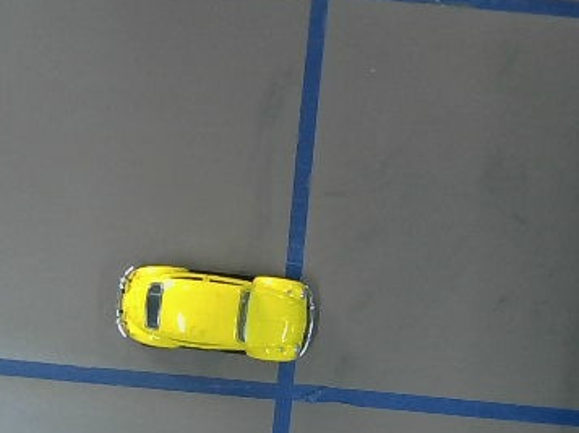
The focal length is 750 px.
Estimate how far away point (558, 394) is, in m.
0.451
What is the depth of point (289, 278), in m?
0.447
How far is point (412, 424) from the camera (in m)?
0.452
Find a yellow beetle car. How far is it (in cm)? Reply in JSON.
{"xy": [167, 305], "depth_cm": 40.9}
